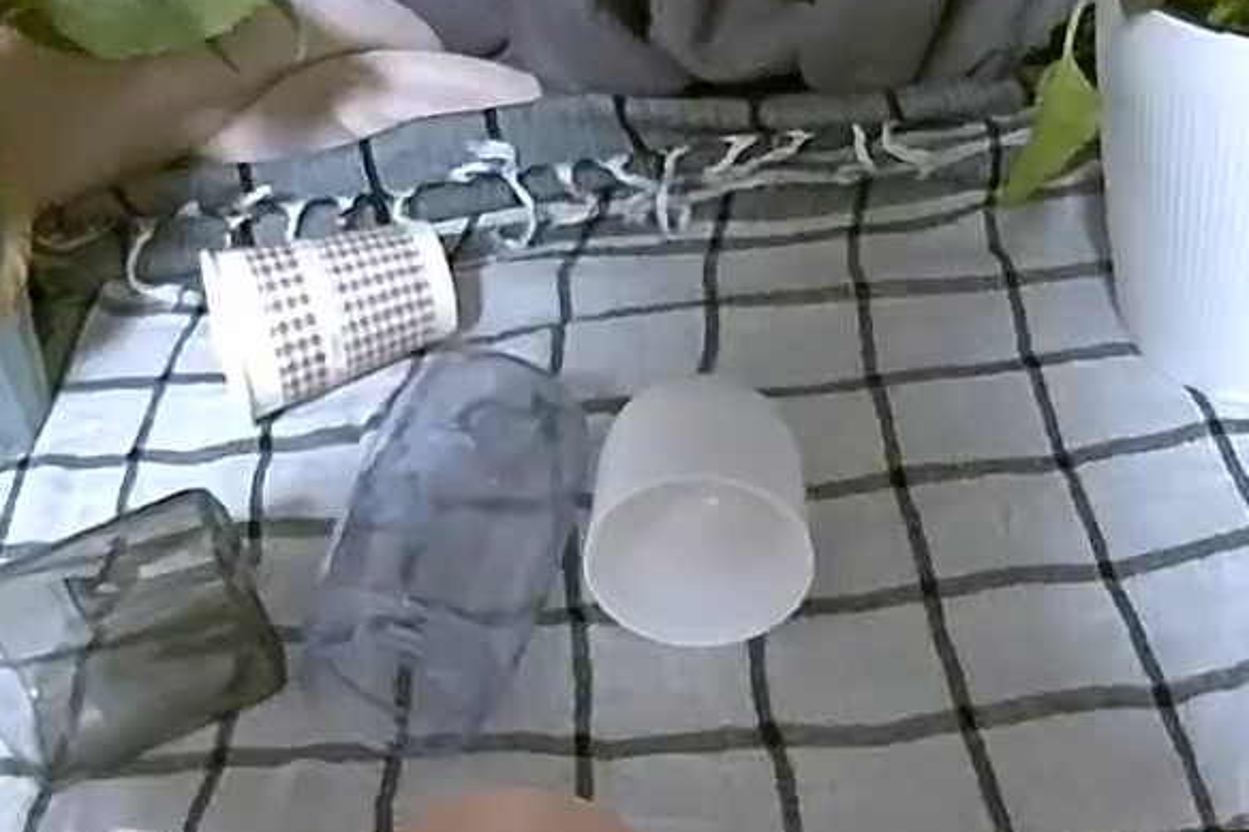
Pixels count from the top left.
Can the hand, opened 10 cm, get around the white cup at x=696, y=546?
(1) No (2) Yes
2
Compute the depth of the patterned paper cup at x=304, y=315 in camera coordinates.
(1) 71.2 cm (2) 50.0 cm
2
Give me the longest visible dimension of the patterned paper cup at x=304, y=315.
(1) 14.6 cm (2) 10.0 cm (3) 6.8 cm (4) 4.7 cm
2
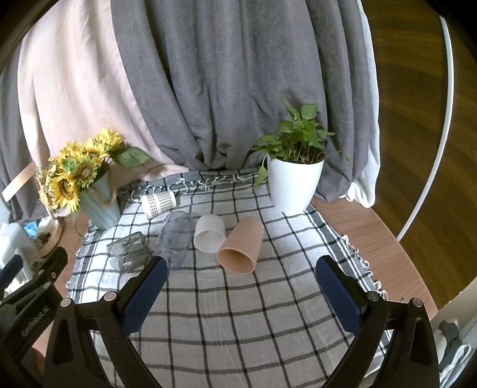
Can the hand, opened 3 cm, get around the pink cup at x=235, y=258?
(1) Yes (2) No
2
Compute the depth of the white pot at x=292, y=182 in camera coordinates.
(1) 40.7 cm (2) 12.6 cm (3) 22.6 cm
1
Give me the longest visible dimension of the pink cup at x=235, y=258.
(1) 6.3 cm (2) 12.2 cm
2
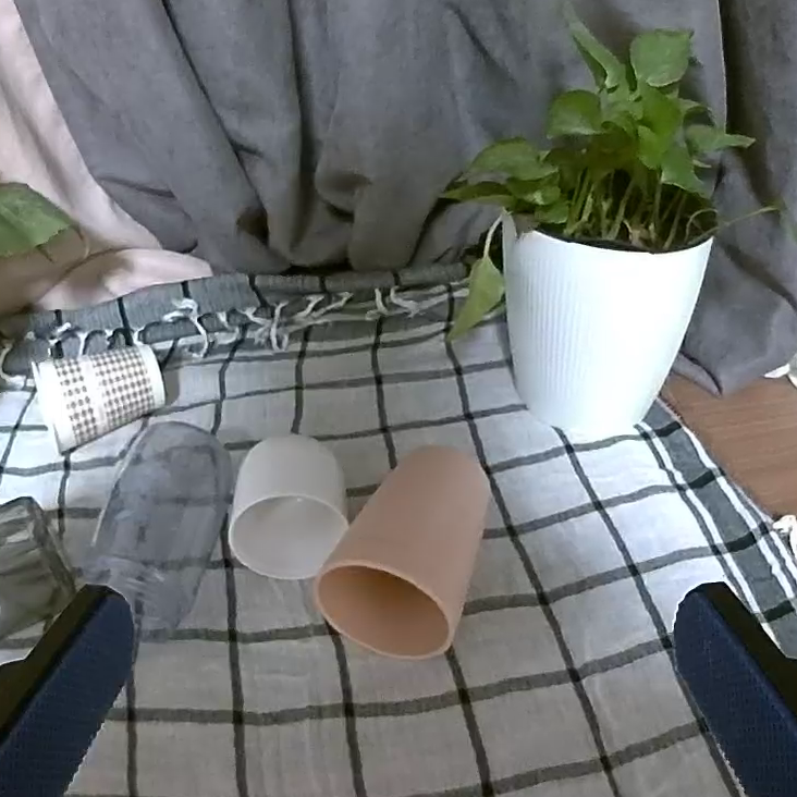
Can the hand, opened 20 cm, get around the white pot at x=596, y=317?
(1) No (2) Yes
2
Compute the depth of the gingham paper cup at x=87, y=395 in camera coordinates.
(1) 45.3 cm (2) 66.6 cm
1
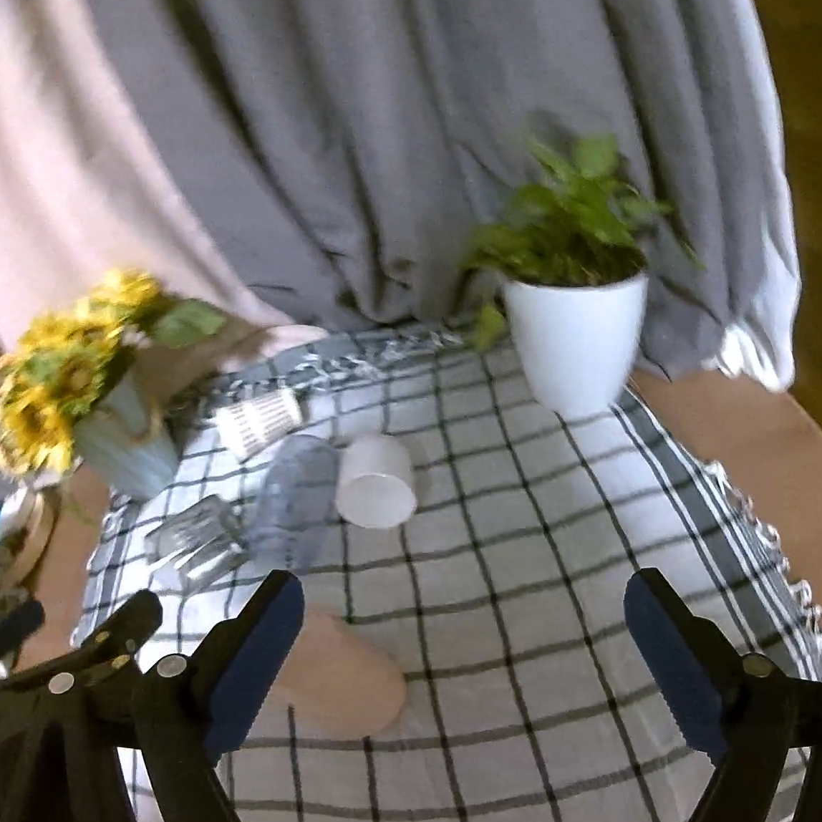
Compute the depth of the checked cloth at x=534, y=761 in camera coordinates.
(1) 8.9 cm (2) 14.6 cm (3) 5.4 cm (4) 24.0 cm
4
